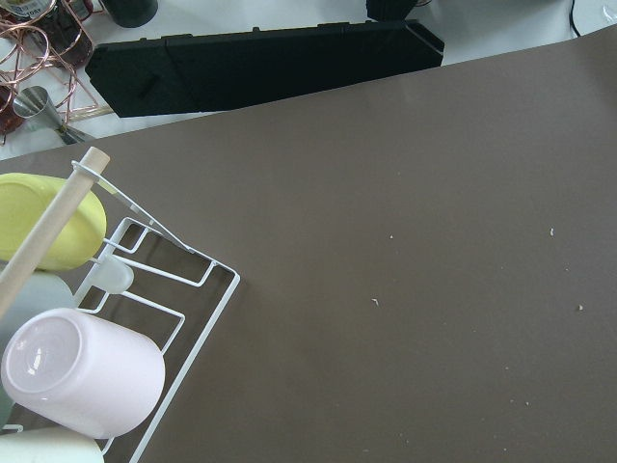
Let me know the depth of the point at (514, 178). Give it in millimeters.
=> 436
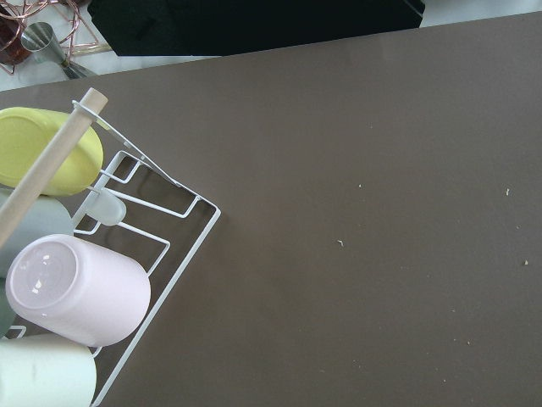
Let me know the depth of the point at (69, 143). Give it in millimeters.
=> 259
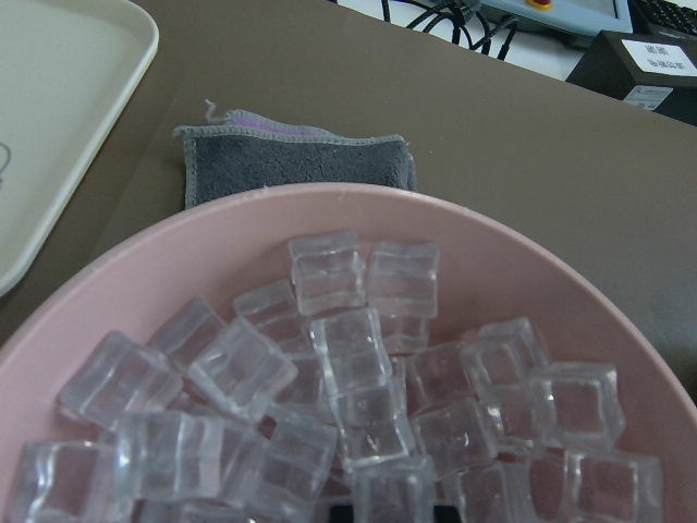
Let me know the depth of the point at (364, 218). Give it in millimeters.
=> 171
